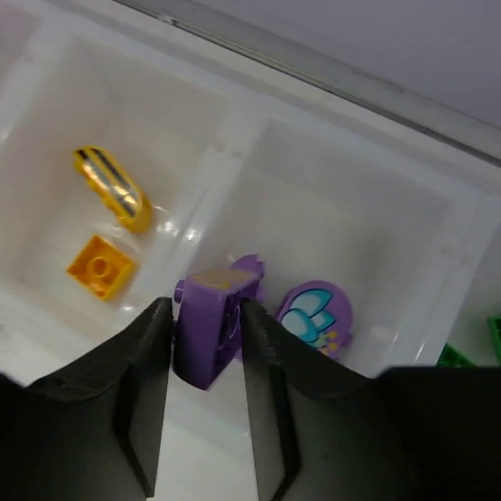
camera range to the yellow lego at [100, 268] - 26.1 cm
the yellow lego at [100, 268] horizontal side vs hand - left
